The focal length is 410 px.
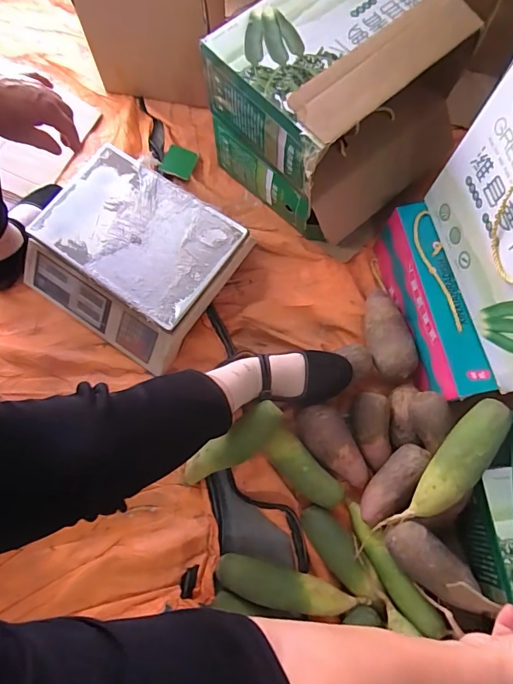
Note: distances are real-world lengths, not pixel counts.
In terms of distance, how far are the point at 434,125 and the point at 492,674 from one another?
85.8cm

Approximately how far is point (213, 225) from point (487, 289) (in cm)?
46.0

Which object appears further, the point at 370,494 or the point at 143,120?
the point at 143,120

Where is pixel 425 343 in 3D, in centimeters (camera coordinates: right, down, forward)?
(28.1, 0.2, 68.0)

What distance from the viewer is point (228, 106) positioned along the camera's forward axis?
0.695 metres

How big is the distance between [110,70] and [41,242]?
0.472 meters

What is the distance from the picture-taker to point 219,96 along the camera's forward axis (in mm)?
695

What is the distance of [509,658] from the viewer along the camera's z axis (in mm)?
328

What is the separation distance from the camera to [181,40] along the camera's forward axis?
0.778m

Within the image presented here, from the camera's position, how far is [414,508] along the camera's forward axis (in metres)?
0.589

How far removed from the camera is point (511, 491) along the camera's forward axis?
57.4cm

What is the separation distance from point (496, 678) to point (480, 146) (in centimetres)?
58.7

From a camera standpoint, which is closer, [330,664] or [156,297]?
[330,664]

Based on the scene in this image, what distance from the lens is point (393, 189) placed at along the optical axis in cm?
80.8

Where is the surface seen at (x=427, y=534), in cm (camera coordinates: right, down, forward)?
(24.3, 27.4, 57.8)

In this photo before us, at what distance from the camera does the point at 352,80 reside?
0.598m

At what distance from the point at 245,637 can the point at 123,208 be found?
695 mm

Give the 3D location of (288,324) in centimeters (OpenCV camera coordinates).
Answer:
(6.0, -3.3, 76.7)

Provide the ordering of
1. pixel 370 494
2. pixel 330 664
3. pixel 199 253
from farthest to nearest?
pixel 199 253
pixel 370 494
pixel 330 664

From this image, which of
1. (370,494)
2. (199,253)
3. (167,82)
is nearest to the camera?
(370,494)

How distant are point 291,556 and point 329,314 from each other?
1.402 feet

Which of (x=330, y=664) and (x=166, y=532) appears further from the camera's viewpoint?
(x=166, y=532)

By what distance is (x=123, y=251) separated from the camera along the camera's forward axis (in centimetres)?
73.0
